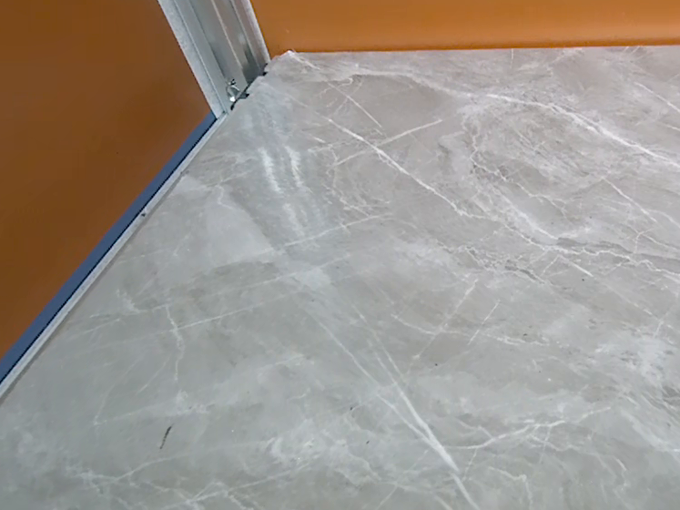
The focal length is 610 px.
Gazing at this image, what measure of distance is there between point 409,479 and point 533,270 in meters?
0.101

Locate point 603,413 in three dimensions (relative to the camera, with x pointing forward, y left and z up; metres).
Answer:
(0.195, -0.090, -0.052)

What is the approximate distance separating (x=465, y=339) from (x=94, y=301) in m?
0.176

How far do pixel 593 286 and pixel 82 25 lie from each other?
1.068ft

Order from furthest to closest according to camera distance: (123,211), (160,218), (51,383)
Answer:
(123,211) > (160,218) > (51,383)

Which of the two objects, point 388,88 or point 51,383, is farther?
point 388,88

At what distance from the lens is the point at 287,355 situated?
0.867ft

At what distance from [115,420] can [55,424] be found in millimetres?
24

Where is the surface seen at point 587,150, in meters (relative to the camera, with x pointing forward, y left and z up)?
(0.304, -0.128, 0.052)

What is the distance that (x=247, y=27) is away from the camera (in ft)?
1.626

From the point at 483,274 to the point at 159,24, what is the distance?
0.305 m

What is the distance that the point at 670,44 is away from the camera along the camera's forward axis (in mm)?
386

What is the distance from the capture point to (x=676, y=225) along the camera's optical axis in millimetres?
246

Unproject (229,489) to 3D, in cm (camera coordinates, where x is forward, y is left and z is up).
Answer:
(22.7, 3.5, -7.6)

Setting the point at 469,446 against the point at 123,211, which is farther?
the point at 123,211

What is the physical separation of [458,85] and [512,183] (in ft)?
0.346

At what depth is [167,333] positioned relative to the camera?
29.5cm

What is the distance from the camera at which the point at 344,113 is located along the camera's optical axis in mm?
395

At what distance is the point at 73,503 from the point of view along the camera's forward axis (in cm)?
24.5

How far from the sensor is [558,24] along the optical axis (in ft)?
1.339

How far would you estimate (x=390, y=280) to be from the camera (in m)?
0.277

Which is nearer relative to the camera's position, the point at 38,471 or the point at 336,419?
the point at 336,419

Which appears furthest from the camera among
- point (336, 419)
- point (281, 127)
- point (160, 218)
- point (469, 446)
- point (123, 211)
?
point (123, 211)
